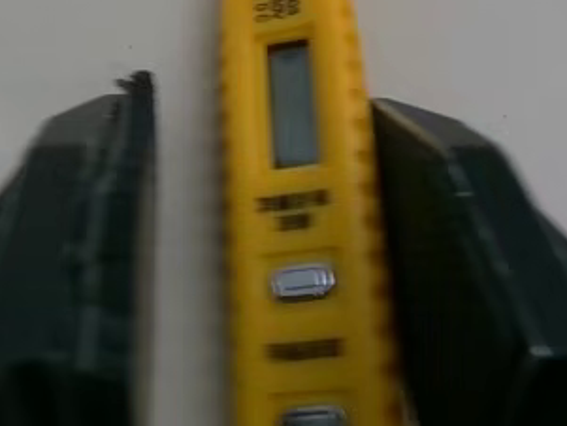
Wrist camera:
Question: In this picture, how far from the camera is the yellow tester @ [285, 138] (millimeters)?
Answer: 95

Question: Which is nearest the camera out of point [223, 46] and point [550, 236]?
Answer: point [550, 236]

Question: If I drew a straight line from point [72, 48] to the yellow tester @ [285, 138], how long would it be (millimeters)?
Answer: 31

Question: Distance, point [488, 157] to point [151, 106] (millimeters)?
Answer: 40

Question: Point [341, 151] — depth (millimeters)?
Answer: 92

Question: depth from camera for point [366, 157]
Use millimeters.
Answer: 92

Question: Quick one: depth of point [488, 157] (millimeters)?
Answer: 80

